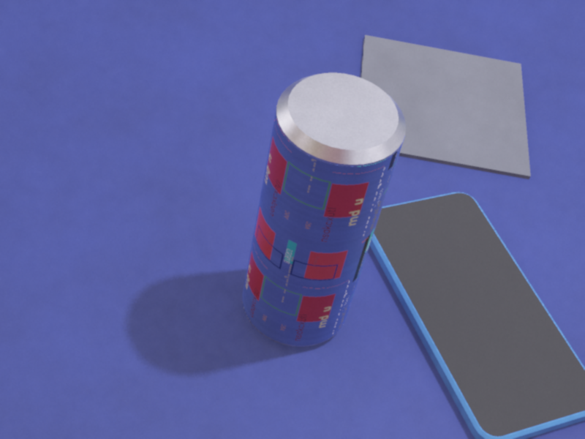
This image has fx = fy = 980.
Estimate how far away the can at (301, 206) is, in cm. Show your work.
Real size ≈ 5.1 cm
Opposite edges: (259, 198), (376, 221)
Size in pixels = √((376 − 259)² + (221 − 198)²) = 119 px
Depth = focal length × real size ÷ size in pixels = 980 × 5.1 ÷ 119 = 42.0 cm
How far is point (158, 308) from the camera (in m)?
0.478
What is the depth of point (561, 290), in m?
0.524
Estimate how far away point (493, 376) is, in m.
0.470
